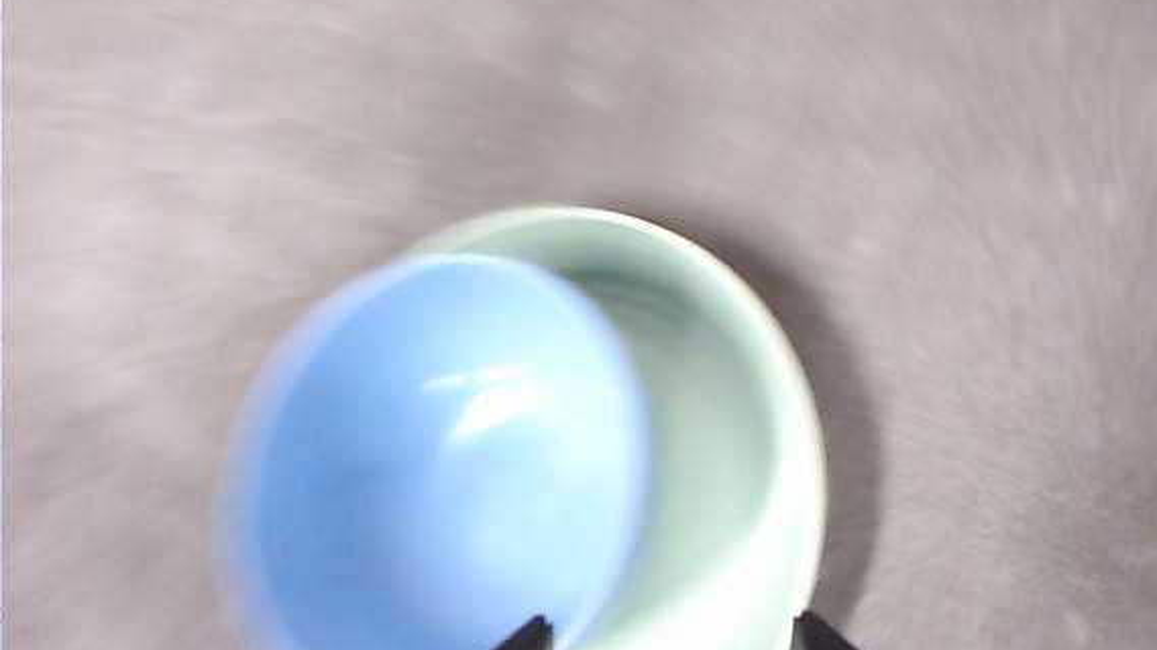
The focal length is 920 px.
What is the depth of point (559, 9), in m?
0.370
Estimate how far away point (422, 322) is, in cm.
30.0
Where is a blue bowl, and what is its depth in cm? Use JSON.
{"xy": [436, 479], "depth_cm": 31.9}
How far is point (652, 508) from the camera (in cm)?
28.9
